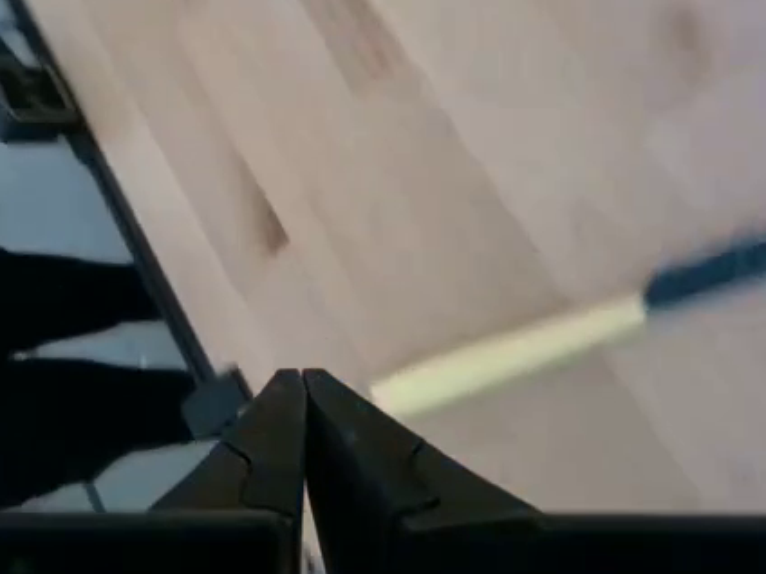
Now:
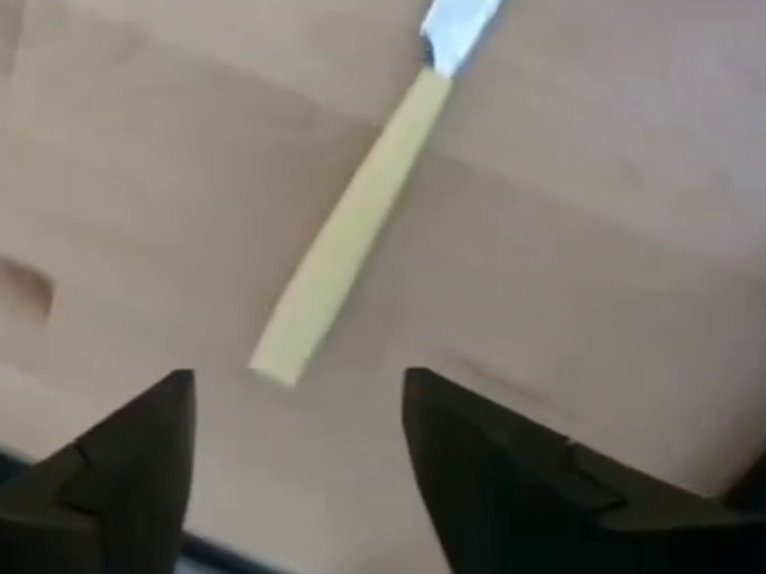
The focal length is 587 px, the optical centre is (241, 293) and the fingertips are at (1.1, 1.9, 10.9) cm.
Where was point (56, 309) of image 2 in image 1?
[280, 257]
